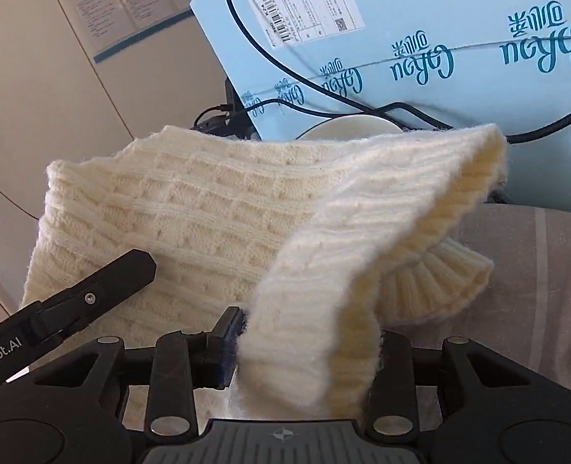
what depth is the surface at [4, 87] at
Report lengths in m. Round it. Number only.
1.25
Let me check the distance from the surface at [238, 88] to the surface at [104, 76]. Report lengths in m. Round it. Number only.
1.42
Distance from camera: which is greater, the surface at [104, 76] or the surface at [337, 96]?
surface at [104, 76]
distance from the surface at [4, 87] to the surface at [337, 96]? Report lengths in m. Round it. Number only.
1.71
